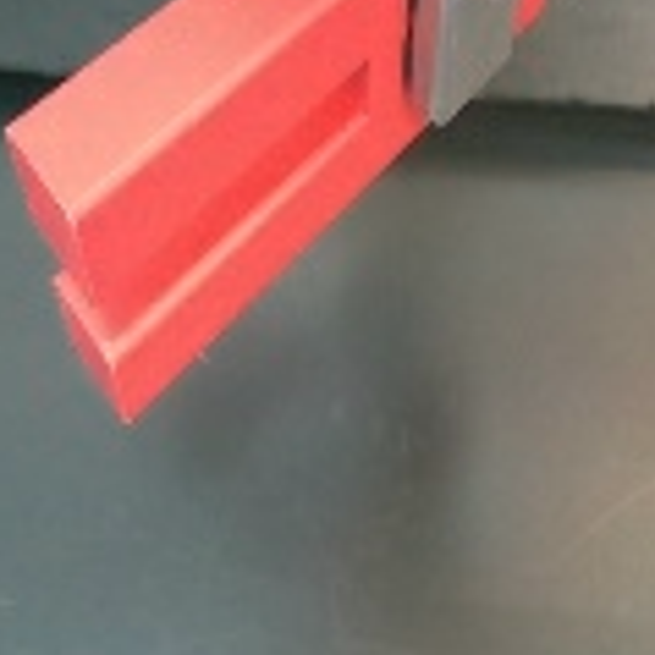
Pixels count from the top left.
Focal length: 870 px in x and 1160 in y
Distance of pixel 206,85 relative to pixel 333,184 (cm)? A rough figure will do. My estimate is 4 centimeters.
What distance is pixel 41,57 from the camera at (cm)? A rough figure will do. It's about 22 centimeters away.
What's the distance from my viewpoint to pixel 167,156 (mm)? I'd estimate 115 millimeters.
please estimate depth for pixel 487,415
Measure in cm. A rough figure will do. Around 19 centimeters.
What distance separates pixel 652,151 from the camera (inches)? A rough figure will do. Roughly 8 inches from the viewpoint.
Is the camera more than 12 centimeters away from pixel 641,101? yes
